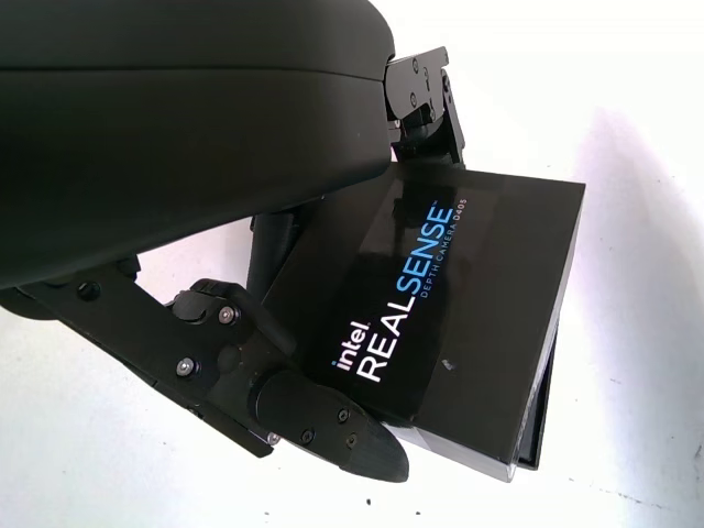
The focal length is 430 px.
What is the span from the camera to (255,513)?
0.21 metres

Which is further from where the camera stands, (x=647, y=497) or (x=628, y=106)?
(x=628, y=106)

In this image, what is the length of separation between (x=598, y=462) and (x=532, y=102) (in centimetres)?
22.6

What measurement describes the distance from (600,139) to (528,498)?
227 millimetres

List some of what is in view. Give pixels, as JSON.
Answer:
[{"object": "lid", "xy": [462, 290]}]

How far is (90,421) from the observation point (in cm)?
22.3

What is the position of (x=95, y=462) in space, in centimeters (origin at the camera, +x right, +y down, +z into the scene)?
(-13.0, 10.2, 21.7)

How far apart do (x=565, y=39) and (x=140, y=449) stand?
0.39m

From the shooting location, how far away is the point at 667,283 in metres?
0.25

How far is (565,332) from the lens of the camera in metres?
0.24

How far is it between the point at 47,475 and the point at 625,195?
1.189 feet

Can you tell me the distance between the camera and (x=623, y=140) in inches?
11.29

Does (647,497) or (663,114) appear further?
(663,114)

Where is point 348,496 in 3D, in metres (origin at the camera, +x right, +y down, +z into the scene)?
(-0.002, 0.114, 0.208)

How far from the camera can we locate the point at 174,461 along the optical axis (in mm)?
217

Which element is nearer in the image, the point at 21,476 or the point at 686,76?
the point at 21,476

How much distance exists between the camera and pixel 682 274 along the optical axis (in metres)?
0.25

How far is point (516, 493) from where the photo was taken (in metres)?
0.21
